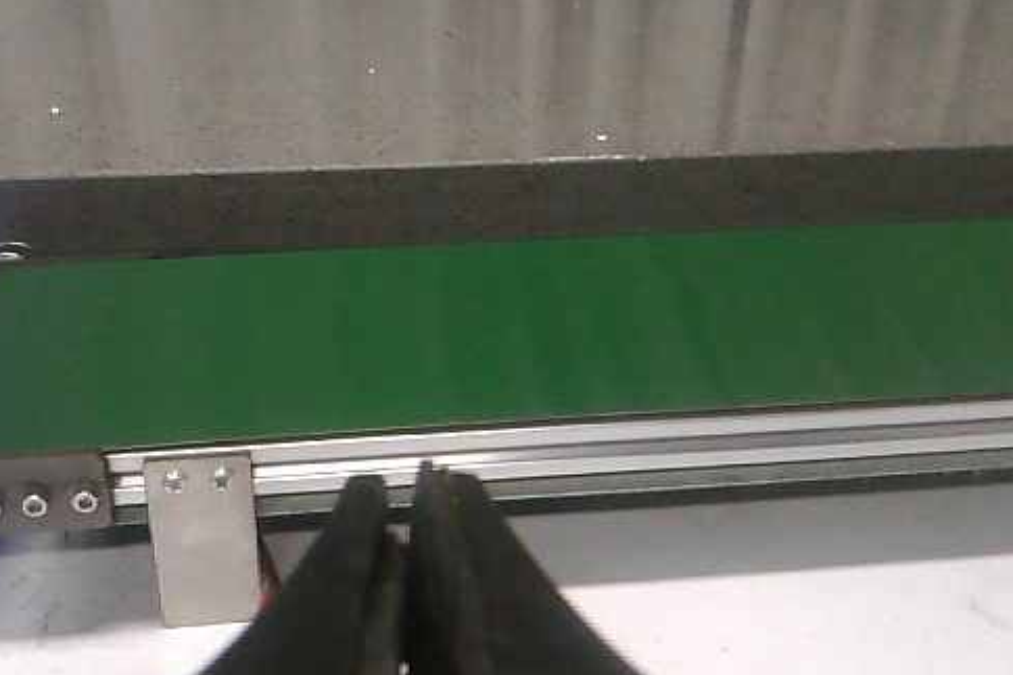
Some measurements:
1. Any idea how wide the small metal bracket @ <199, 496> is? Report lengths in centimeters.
approx. 3.3 cm
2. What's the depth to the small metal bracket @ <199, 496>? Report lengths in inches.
approx. 13.0 in
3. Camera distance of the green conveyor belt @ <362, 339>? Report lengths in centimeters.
approx. 38.9 cm
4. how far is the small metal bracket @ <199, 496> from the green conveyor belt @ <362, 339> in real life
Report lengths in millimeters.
approx. 91 mm
